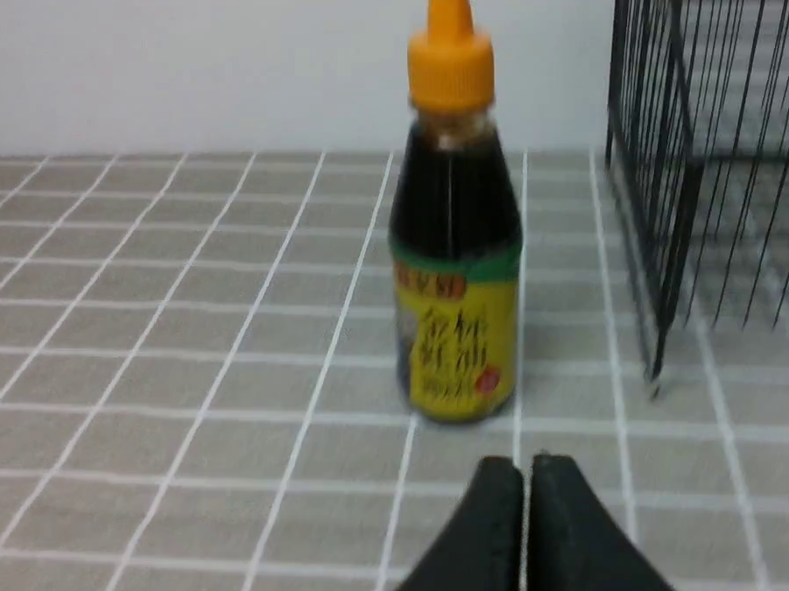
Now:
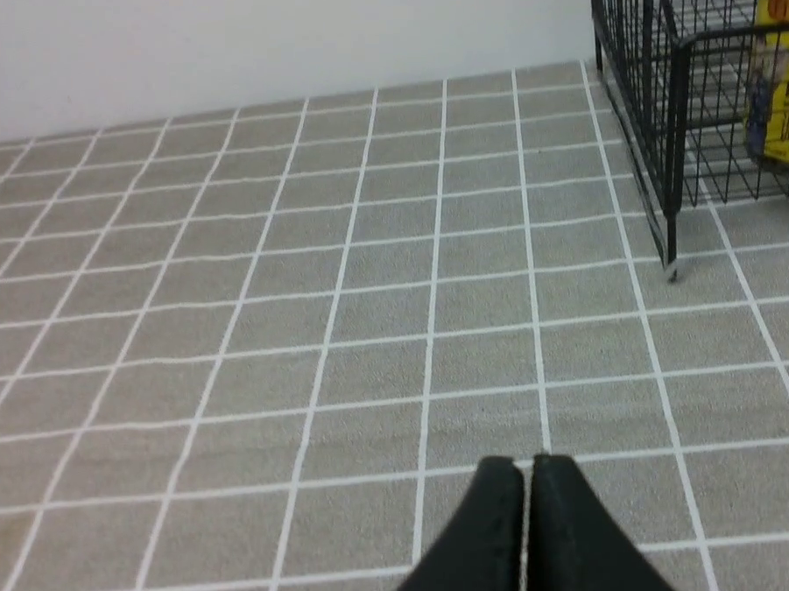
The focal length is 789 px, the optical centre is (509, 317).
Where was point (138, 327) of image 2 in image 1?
[124, 371]
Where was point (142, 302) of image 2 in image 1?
[132, 344]
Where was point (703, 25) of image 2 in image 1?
[714, 145]
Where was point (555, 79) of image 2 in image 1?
[564, 164]
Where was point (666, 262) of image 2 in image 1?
[651, 376]
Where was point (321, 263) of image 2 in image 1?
[316, 327]
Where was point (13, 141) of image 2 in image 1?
[27, 156]
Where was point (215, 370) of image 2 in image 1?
[195, 428]
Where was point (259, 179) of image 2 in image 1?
[266, 231]
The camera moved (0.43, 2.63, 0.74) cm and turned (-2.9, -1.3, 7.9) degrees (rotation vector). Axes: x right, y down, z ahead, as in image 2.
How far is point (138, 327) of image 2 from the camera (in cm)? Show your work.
Same point in image 1: (124, 371)
Lens distortion: small
Without the rotation = (124, 371) rotated by (2.9, 1.3, -7.9) degrees = (155, 381)
Shift in y = 381 − 327 = 54 px
Pixels from centre = 381 − 317 = 64 px
Depth = (focal length × move down − pixels from centre × move ahead) / shift = (789 × 2.63 − 64 × 0.74) / 54 = (2075.07 − 47.36) / 54 = 2027.71 / 54 = 37.6 cm
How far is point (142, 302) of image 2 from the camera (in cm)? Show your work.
Same point in image 1: (132, 344)
Lens distortion: small
Without the rotation = (132, 344) rotated by (2.9, 1.3, -7.9) degrees = (159, 354)
Shift in y = 354 − 302 = 52 px
Pixels from centre = 354 − 317 = 37 px
Depth = (focal length × move down − pixels from centre × move ahead) / shift = (789 × 2.63 − 37 × 0.74) / 52 = (2075.07 − 27.38) / 52 = 2047.69 / 52 = 39.4 cm
